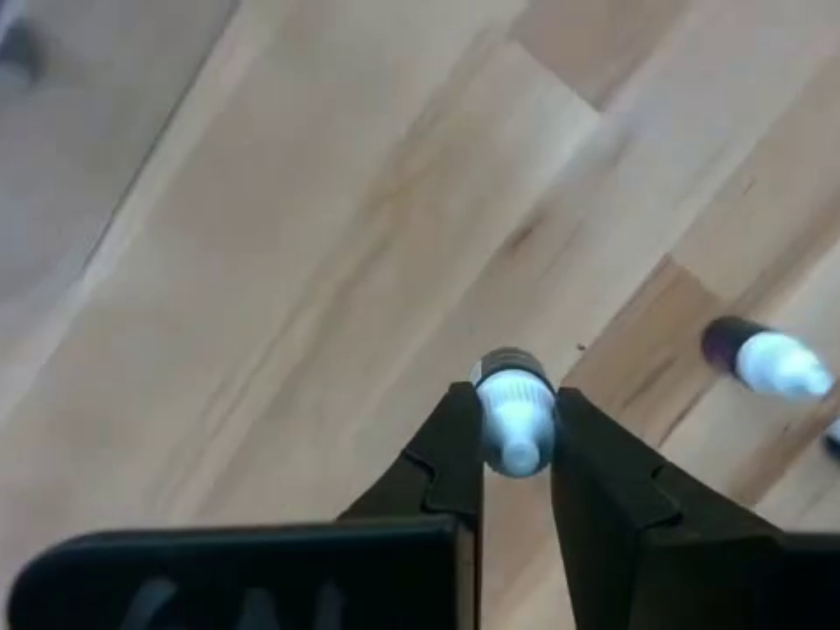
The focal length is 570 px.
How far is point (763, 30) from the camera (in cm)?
17.2
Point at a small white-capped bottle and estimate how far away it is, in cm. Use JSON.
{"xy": [508, 377], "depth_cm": 11.0}
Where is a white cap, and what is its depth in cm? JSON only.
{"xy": [781, 368], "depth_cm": 15.3}
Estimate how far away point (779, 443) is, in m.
0.201
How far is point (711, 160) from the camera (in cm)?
17.9
